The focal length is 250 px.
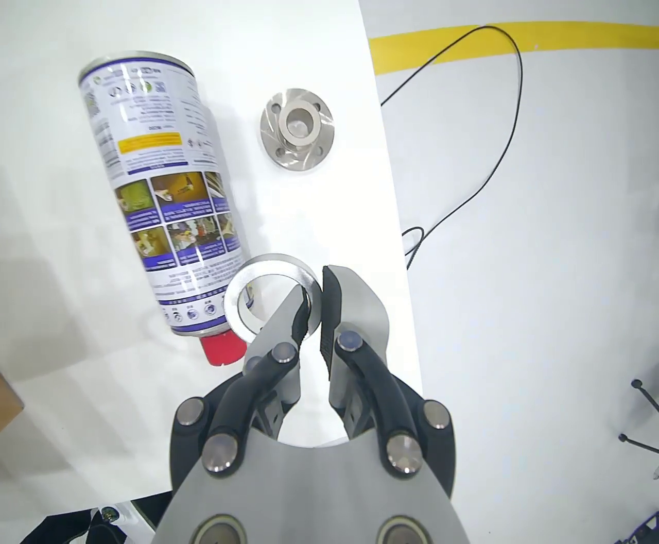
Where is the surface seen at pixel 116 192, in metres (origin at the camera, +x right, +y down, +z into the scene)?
(-0.123, -0.046, 0.138)

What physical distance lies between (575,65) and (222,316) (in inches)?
54.96

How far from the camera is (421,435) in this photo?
66mm

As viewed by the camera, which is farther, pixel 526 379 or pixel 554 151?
pixel 526 379

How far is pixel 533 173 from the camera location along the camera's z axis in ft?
2.831

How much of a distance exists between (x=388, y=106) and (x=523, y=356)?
1150 mm

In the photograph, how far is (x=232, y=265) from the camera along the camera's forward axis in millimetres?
172

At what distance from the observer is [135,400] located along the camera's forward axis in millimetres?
240

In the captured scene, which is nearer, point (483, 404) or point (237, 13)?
point (237, 13)

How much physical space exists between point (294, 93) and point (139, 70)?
0.104 m

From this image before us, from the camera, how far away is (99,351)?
0.220 metres

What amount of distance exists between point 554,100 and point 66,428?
4.730 ft

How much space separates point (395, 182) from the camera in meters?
0.786

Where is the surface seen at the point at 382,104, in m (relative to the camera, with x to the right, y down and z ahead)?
(0.164, -0.497, 0.722)

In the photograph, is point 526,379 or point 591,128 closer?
point 591,128

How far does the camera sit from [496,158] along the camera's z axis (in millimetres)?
825

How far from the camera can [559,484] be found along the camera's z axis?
1361 mm
